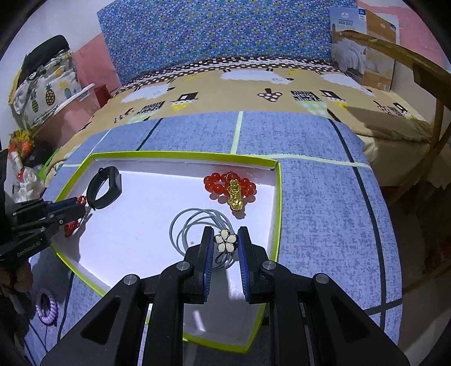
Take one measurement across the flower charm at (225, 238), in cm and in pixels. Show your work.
True span ≈ 1.6 cm
Opposite edges: (225, 229), (225, 251)
Span in the image = 251 − 229 = 22 px
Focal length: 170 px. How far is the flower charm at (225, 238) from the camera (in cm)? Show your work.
Distance from the camera = focal length × true span / span in the image = 170 × 1.6 / 22 = 12.4 cm
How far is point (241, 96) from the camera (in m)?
0.51
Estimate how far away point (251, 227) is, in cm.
14.5
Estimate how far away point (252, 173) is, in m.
0.17
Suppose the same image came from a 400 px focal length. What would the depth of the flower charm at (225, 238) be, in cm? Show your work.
Distance from the camera = focal length × true span / span in the image = 400 × 1.6 / 22 = 29.1 cm
